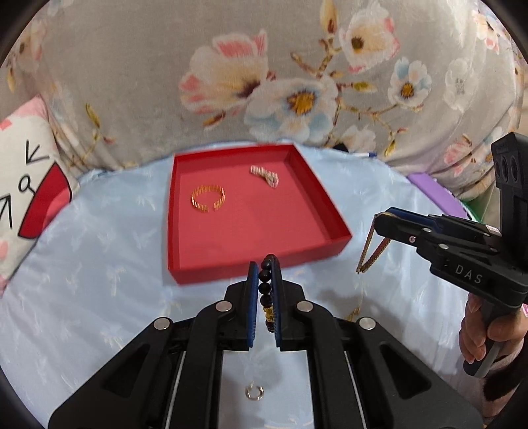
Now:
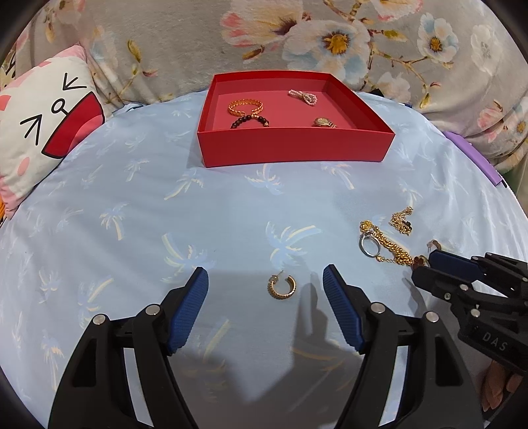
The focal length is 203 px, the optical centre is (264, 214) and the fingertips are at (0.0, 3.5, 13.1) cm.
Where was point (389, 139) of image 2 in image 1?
[347, 240]
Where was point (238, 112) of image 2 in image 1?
[201, 206]
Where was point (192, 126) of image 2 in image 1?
[158, 221]
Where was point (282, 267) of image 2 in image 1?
[253, 379]
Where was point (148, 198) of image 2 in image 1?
[137, 321]
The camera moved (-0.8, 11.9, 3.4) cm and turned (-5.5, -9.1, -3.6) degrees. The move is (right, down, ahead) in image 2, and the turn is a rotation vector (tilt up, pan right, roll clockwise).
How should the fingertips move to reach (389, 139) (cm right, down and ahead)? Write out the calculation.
In image 1: (347, 240)
Lens distortion: too large to triangulate
Estimated depth ~ 21.2 cm
Right of the camera ~ 16.2 cm
Down from the camera ~ -9.7 cm
Offset = (right, down, depth) - fingertips = (16.2, -9.7, 21.2) - (0.0, 3.5, 13.1) = (16.2, -13.2, 8.1) cm
Between the fingers? no
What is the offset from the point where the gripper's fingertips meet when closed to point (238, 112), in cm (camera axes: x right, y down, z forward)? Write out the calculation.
In image 1: (201, 206)
Lens distortion: too large to triangulate
Estimated depth ~ 29.6 cm
Right of the camera ~ -4.1 cm
Down from the camera ~ -16.3 cm
Offset = (right, down, depth) - fingertips = (-4.1, -16.3, 29.6) - (0.0, 3.5, 13.1) = (-4.1, -19.8, 16.5) cm
Between the fingers? no
